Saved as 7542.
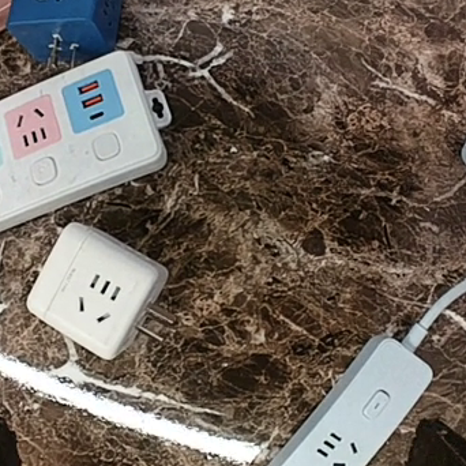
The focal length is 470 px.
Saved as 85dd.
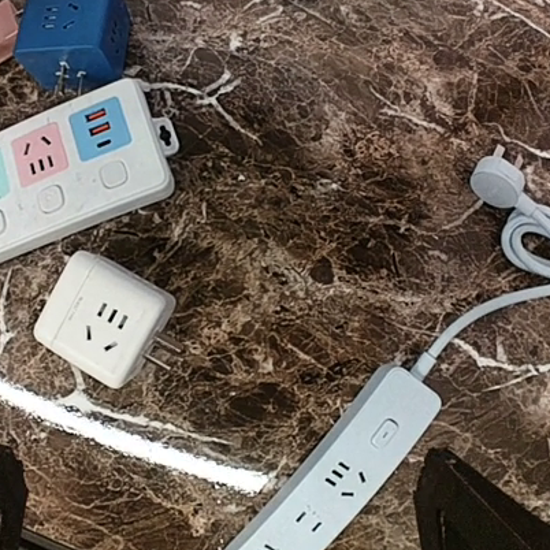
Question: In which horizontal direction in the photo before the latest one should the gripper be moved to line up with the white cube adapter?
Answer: left

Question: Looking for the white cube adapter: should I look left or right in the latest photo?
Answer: left

